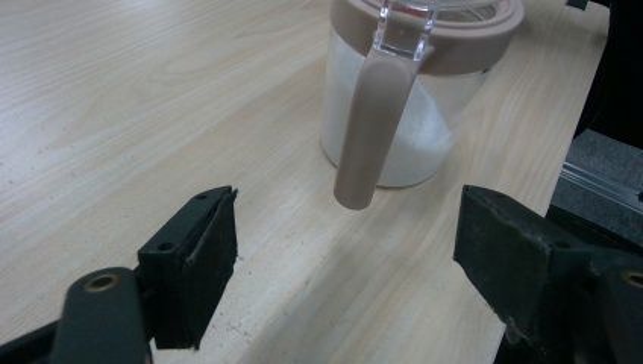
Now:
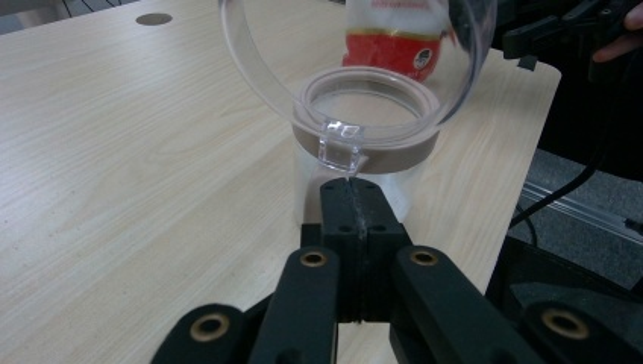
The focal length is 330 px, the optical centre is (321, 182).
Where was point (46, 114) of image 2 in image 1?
[32, 25]
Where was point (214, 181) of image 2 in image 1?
[227, 104]
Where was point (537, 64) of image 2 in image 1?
[588, 3]
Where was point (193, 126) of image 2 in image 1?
[202, 47]
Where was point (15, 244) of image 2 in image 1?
out of view
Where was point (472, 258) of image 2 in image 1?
[522, 199]
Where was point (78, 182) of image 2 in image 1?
[71, 98]
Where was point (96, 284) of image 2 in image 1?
[93, 206]
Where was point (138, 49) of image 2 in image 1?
out of view
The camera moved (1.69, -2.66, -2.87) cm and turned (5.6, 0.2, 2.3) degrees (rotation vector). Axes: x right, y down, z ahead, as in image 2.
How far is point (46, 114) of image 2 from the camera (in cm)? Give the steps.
In image 1: (32, 25)
Lens distortion: small
Without the rotation = (32, 25) rotated by (-5.6, -0.2, -2.3) degrees = (36, 74)
Parallax in y = 74 - 114 = -40 px
Pixels from centre = 74 - 182 = -108 px
Depth = (focal length · move down - pixels from centre · move ahead) / parallax = (330 · (-2.66) - (-108) · (-2.87)) / (-40) = (-877.8 - 309.96) / (-40) = -1187.76 / (-40) = 29.7 cm
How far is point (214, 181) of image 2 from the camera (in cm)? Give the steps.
In image 1: (227, 104)
Lens distortion: small
Without the rotation = (227, 104) rotated by (-5.6, -0.2, -2.3) degrees = (225, 141)
Parallax in y = 141 - 181 = -40 px
Pixels from centre = 141 - 182 = -41 px
Depth = (focal length · move down - pixels from centre · move ahead) / parallax = (330 · (-2.66) - (-41) · (-2.87)) / (-40) = (-877.8 - 117.67) / (-40) = -995.47 / (-40) = 24.9 cm
